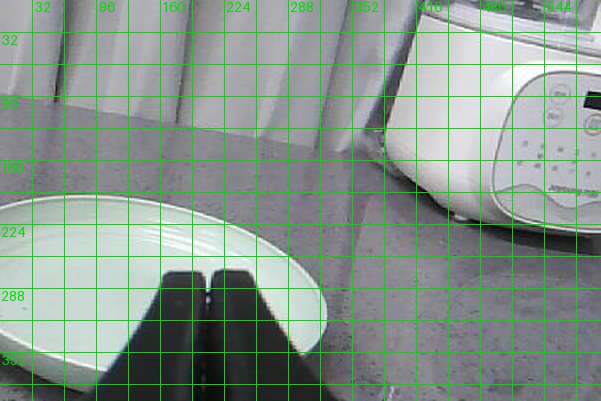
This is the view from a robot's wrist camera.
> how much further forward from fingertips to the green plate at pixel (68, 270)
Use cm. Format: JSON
{"estimate_cm": 28.2}
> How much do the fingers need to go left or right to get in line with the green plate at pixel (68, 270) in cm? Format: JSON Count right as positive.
{"right_cm": -7.7}
